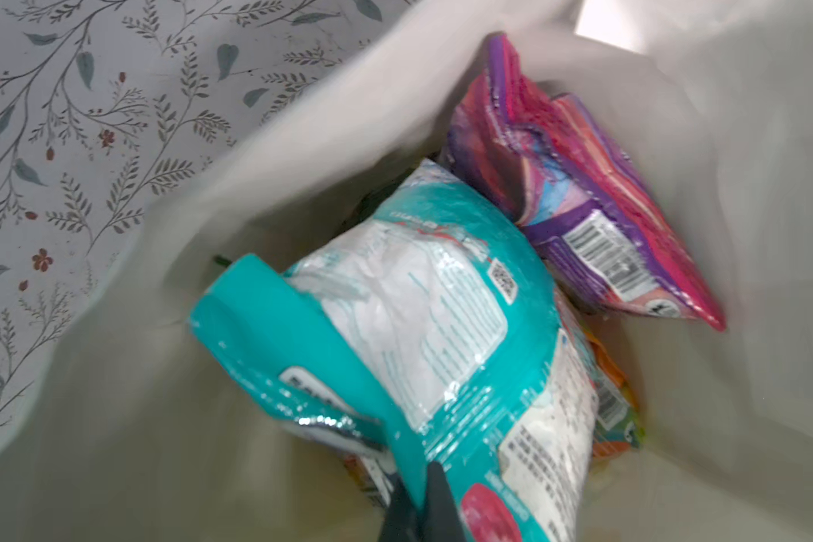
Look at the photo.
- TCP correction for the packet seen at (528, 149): 4.3 centimeters right, 5.9 centimeters up.
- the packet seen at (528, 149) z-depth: 14.5 centimeters.
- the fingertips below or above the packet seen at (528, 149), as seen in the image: Below.
